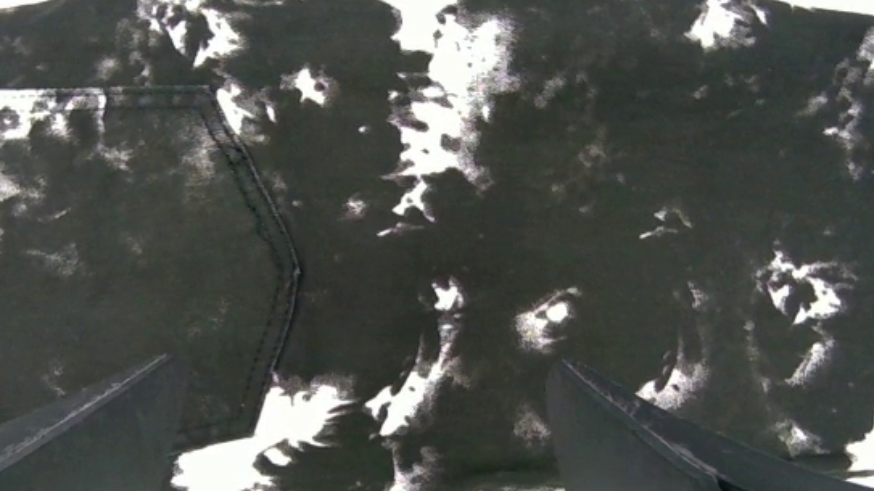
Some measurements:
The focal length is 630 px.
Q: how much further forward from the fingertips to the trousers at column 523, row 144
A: Something like 0.139 meters.
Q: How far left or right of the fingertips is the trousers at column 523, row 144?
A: Roughly 0.062 meters right for the trousers at column 523, row 144.
